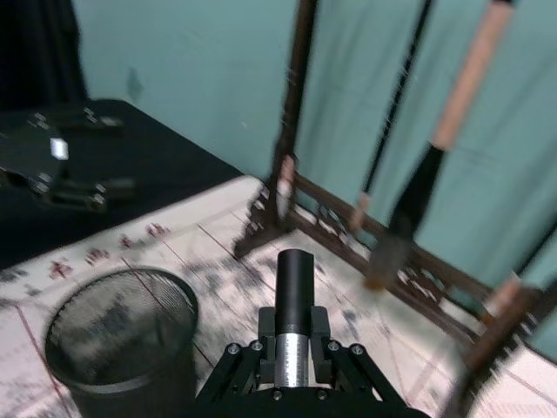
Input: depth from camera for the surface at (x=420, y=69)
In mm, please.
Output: 393 millimeters
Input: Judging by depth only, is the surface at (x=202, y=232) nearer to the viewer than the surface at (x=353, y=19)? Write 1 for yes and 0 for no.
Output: 0
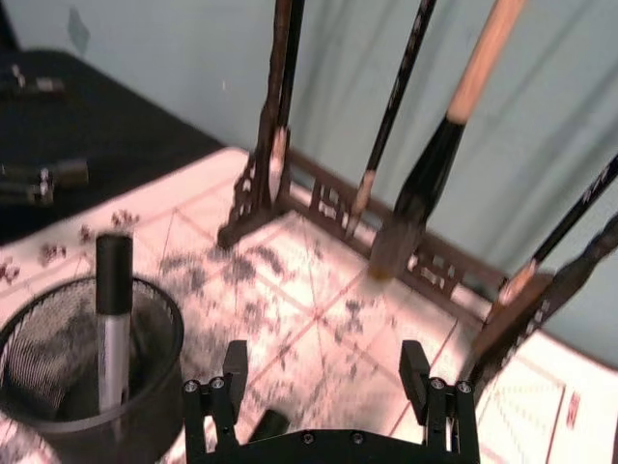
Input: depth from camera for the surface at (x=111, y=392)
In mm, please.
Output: 212 millimeters
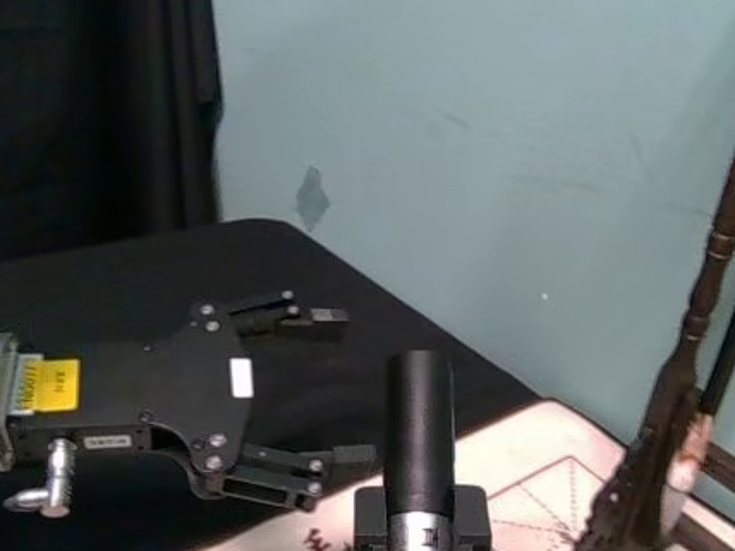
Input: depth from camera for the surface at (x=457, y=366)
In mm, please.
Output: 545 millimeters
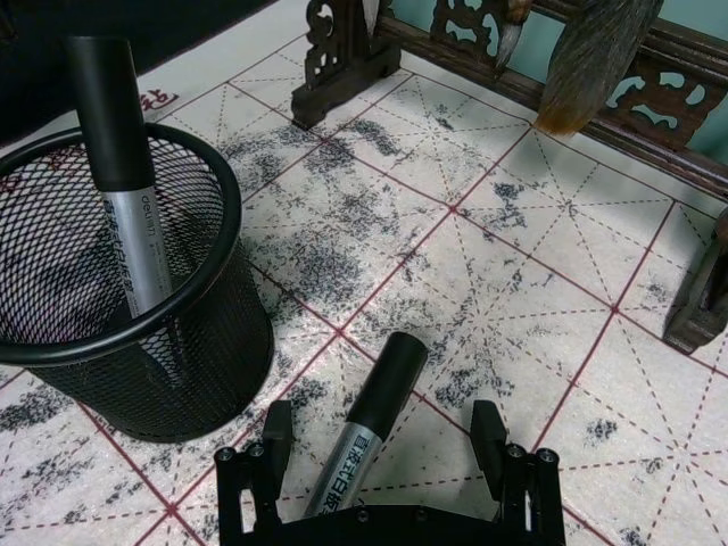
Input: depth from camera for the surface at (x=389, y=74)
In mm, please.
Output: 332 millimeters
